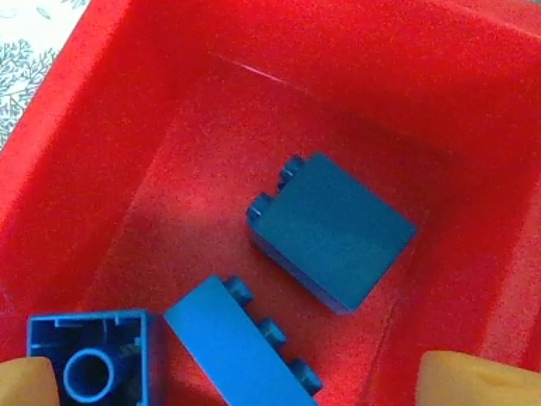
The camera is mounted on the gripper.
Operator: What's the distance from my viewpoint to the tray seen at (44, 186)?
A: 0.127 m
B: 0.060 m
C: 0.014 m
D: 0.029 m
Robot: A
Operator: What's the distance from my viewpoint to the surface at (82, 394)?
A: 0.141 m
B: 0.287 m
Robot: A
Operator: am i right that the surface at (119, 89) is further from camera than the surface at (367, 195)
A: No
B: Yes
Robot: A
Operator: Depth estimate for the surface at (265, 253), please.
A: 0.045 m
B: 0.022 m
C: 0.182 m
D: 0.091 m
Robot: C
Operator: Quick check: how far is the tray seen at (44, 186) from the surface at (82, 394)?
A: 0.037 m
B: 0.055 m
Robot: B
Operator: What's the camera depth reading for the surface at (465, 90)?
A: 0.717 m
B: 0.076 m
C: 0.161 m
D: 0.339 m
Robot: C
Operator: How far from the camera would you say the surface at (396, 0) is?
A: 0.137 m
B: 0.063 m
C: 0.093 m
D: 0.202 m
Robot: A
